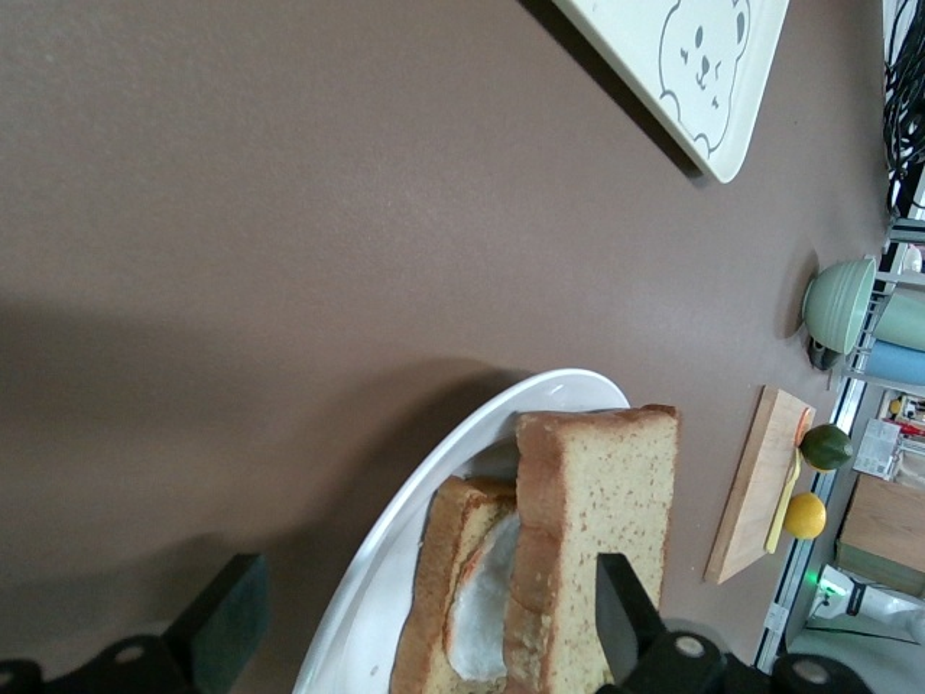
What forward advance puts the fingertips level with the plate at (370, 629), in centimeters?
4.3 cm more.
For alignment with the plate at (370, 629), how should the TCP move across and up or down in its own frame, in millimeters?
Go 26 mm to the left and 47 mm down.
